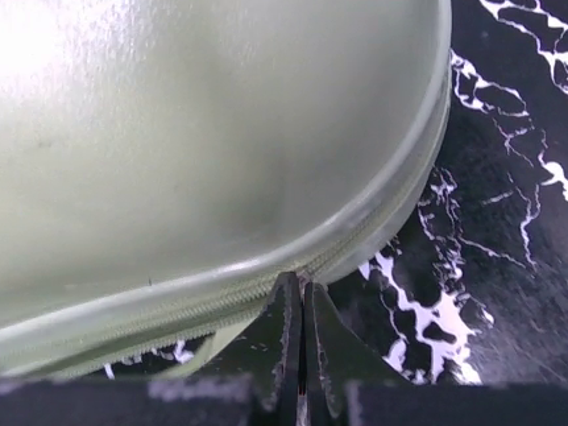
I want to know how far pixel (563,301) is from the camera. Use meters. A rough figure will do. 0.25 m.
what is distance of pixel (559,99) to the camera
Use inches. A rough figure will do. 11 in.
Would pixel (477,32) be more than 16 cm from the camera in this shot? Yes.
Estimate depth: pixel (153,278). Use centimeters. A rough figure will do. 15 cm.
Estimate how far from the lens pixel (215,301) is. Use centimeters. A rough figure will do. 16 cm.
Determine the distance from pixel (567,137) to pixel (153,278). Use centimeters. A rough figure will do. 23 cm.
